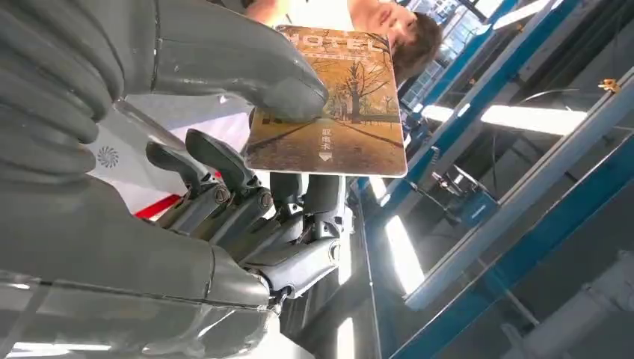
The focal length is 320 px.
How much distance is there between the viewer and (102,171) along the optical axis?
4.322 feet

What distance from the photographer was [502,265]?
2227mm

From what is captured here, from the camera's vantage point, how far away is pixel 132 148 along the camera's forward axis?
4.529 ft

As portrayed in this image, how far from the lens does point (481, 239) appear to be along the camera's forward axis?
2371 mm

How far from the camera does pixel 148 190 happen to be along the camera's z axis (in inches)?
55.84

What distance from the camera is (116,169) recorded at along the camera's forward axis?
134.3cm

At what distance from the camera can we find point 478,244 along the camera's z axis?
2384 mm
